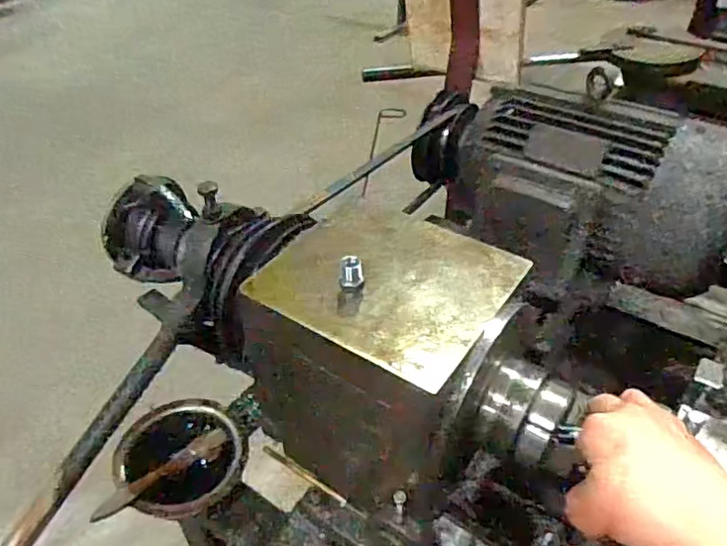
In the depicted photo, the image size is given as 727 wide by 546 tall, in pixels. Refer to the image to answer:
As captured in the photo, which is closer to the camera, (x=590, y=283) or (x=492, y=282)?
(x=492, y=282)

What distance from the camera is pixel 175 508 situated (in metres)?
0.619

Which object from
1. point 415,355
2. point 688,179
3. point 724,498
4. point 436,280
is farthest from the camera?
point 688,179

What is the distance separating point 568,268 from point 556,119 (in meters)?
0.171

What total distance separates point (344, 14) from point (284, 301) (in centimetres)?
219.5

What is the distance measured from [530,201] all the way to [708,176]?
17.2 centimetres

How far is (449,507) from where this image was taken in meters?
0.480

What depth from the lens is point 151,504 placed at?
606 mm

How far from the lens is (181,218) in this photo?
60.1 cm

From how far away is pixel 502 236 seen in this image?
0.652m

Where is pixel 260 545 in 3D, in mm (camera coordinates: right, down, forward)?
(-106, 283, 624)

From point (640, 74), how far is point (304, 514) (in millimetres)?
1017

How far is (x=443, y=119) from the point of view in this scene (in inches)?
30.58

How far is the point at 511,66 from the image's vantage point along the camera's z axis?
3.016 feet

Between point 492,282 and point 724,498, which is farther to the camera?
point 492,282

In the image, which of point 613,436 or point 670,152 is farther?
point 670,152

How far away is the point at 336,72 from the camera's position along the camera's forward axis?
252.3 cm

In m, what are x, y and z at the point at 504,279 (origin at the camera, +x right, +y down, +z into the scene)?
(0.105, 0.005, 0.453)

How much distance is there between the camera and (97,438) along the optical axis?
0.453 meters

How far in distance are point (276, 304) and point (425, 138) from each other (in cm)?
43.6

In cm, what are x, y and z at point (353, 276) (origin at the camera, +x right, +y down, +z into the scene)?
(-0.8, 0.3, 43.4)

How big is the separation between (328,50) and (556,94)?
1.976 m

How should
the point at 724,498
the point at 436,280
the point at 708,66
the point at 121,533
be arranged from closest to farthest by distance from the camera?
1. the point at 724,498
2. the point at 436,280
3. the point at 708,66
4. the point at 121,533
